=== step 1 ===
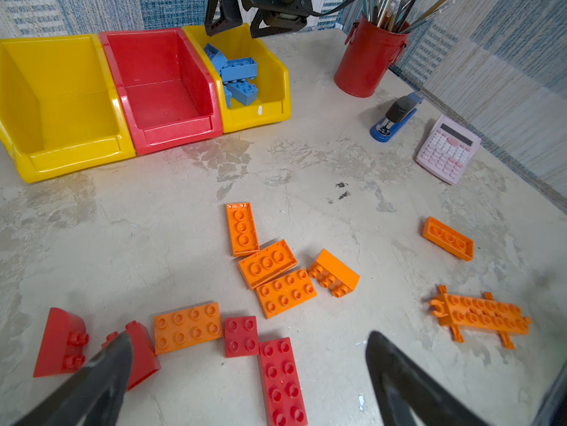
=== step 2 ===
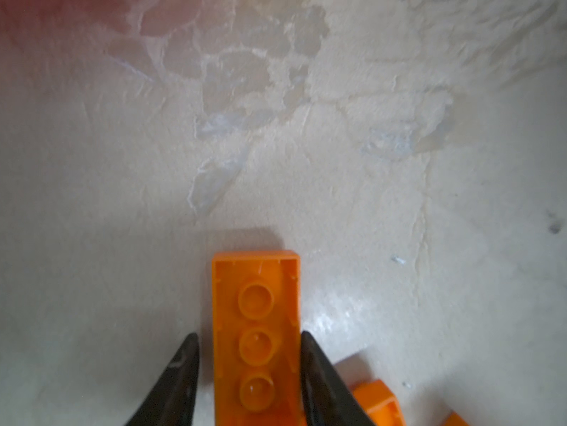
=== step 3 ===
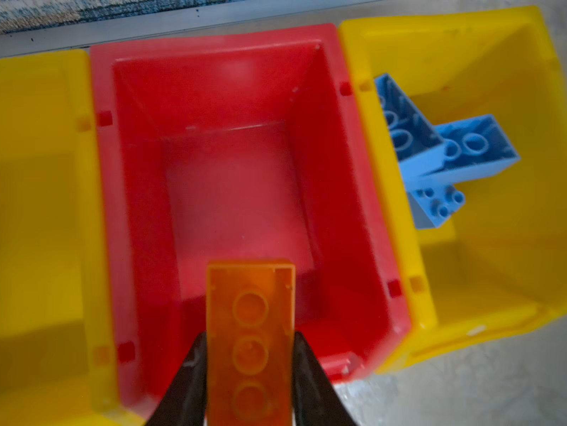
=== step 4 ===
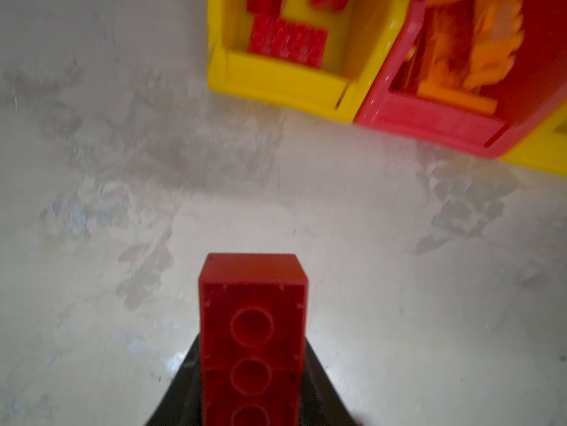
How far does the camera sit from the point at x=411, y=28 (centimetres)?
15.4
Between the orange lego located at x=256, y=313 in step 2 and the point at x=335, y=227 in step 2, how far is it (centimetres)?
4.7
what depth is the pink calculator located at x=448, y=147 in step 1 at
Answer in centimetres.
48.2
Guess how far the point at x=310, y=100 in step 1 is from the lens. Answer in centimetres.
47.7
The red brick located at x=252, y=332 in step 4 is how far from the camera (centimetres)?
6.9
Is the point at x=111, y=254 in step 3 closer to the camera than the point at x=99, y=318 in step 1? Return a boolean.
True
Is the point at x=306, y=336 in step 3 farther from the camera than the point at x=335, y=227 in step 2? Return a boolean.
True
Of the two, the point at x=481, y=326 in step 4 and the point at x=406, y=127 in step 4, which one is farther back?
point at x=481, y=326 in step 4
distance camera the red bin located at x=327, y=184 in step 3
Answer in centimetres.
14.4
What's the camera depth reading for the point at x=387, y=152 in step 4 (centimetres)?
23.7
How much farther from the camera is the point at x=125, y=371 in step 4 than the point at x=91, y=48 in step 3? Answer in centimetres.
10.1
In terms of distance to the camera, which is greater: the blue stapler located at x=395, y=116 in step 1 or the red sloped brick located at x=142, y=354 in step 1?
blue stapler
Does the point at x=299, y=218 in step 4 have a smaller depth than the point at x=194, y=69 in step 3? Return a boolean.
False
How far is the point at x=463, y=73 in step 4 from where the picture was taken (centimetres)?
20.9
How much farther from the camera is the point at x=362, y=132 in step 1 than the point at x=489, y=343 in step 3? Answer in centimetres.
25.4
